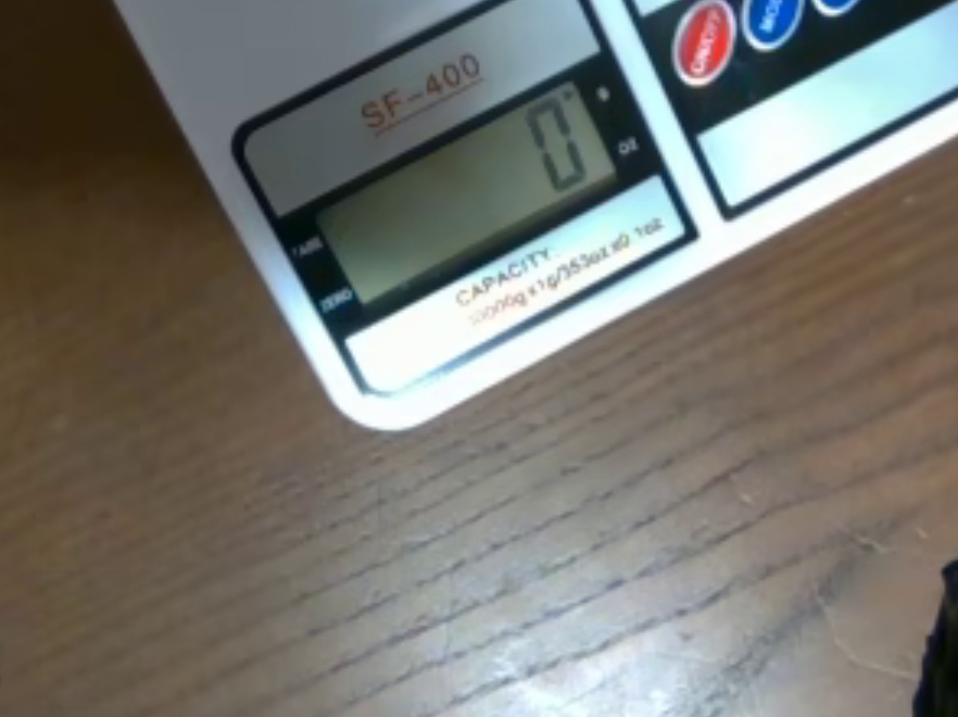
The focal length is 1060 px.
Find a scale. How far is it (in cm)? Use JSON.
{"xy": [536, 63], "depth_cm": 18.9}
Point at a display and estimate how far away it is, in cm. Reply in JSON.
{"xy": [529, 161], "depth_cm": 19.1}
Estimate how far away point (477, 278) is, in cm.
19.2
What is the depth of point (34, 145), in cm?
20.0
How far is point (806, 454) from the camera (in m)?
0.214
